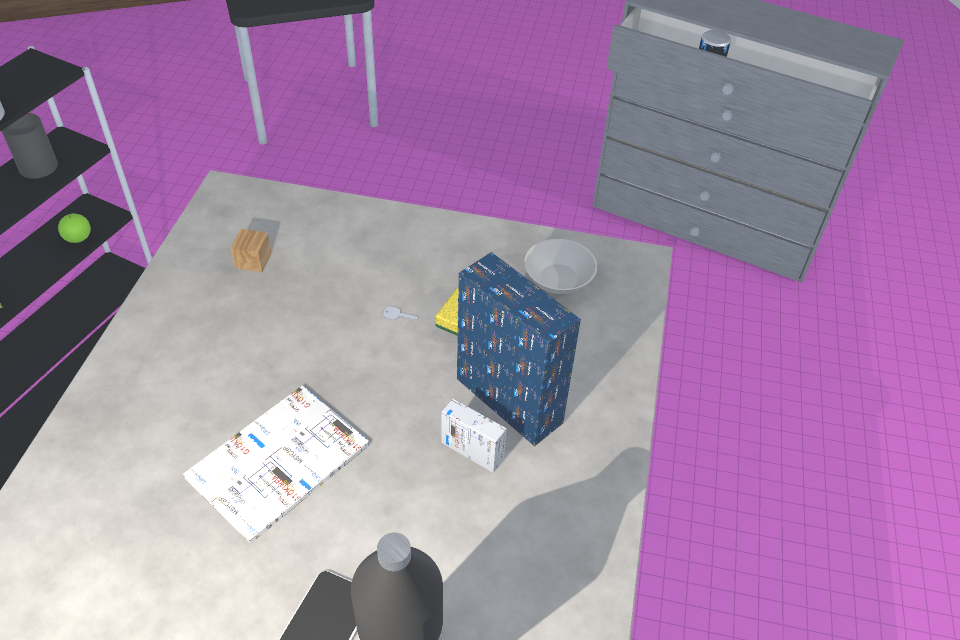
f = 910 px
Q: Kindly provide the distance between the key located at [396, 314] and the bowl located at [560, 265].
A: Roughly 0.29m.
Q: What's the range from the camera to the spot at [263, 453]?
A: Roughly 1.23m.
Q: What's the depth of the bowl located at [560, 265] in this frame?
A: Roughly 1.50m.
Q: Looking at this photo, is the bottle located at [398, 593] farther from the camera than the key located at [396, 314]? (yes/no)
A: No.
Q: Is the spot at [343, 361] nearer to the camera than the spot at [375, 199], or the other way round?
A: The spot at [343, 361].
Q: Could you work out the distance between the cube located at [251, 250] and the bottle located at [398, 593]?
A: Roughly 0.76m.
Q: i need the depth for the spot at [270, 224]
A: Roughly 1.55m.
